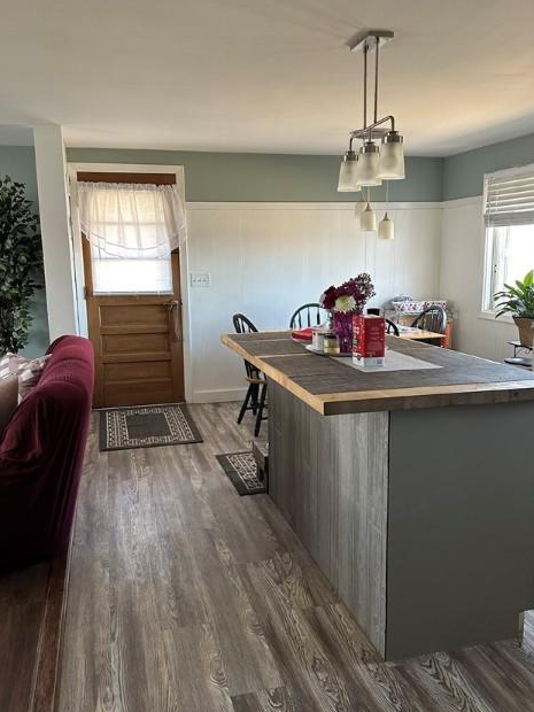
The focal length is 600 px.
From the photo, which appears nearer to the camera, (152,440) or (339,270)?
(152,440)

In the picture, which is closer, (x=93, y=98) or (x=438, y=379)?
(x=438, y=379)

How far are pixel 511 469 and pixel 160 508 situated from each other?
2009mm

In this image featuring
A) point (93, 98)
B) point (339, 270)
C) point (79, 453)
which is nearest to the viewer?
point (79, 453)

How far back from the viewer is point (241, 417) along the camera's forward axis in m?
5.01

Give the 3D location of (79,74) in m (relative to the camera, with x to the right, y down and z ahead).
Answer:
(-0.95, -1.43, 3.02)

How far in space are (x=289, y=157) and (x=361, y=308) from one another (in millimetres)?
3266

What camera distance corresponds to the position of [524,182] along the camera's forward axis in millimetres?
4782

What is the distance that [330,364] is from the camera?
8.33ft

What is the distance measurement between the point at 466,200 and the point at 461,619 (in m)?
4.32

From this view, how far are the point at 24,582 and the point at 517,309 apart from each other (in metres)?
3.68

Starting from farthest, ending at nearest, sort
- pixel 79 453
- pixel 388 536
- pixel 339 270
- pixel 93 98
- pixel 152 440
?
pixel 339 270
pixel 152 440
pixel 93 98
pixel 79 453
pixel 388 536

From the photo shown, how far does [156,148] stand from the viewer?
17.0 ft

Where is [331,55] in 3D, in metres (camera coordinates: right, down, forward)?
(0.30, -1.39, 2.77)

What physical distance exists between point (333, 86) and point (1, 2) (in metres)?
1.75

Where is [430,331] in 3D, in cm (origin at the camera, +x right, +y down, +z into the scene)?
(154, -23, 563)

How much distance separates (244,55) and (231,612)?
2.46 m

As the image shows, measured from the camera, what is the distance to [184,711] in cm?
191

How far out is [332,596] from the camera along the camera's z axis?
2.52m

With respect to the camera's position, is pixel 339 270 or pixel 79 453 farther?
pixel 339 270

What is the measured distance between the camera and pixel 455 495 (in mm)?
2087

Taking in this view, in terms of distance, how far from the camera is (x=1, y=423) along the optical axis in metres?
2.70

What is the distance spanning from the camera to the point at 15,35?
2.49m
